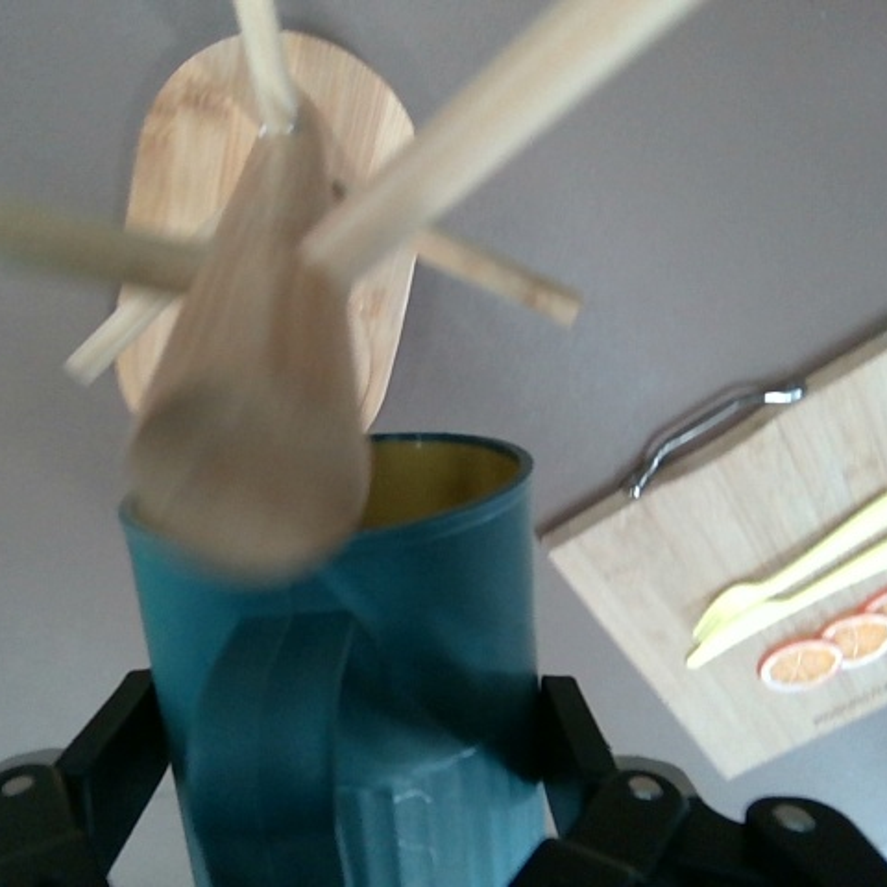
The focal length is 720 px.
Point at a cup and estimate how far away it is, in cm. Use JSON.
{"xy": [377, 756], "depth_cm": 10.2}
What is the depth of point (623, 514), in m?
0.44
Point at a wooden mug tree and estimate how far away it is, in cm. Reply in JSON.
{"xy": [250, 470], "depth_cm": 6.7}
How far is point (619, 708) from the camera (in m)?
0.56
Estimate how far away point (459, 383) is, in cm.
39.5
